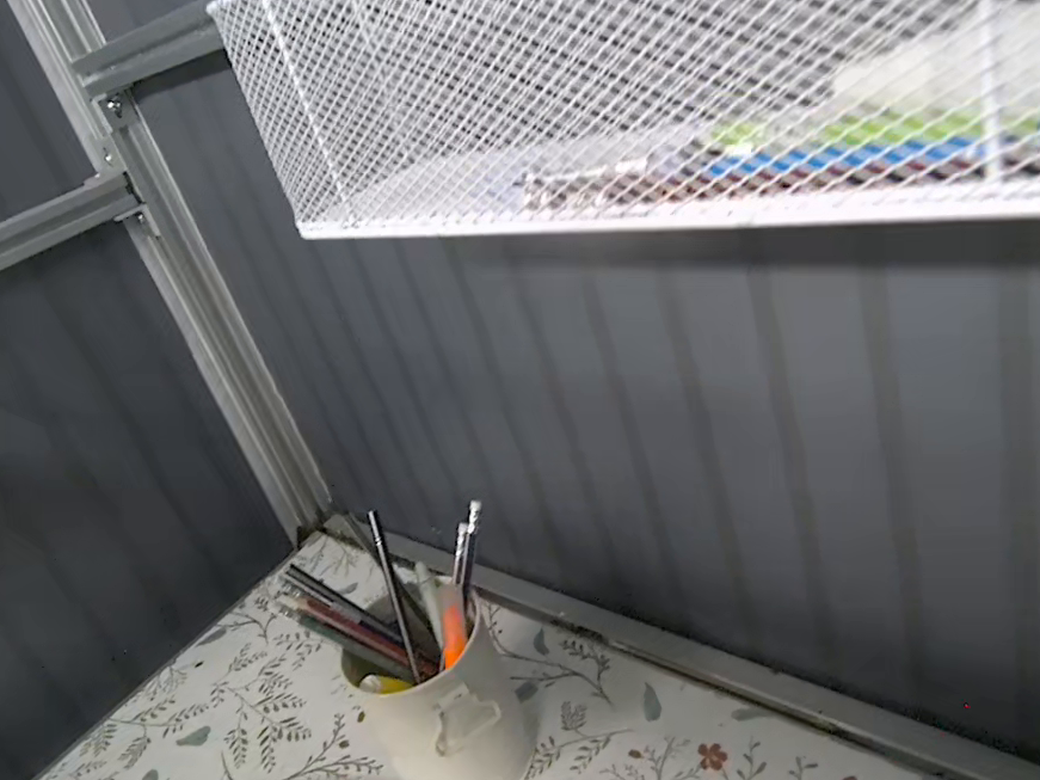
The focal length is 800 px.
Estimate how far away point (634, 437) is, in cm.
52.3
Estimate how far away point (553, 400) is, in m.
0.559
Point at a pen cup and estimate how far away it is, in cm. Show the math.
Pixel: (448, 728)
Edges: (392, 767), (514, 692)
Size in pixels = √((514 - 392)² + (767 - 692)²) = 143 px
True size ≈ 8.5 cm
Distance from the camera = focal length × true size / size in pixels = 800 × 8.5 / 143 = 47.6 cm
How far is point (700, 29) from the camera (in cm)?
30.3
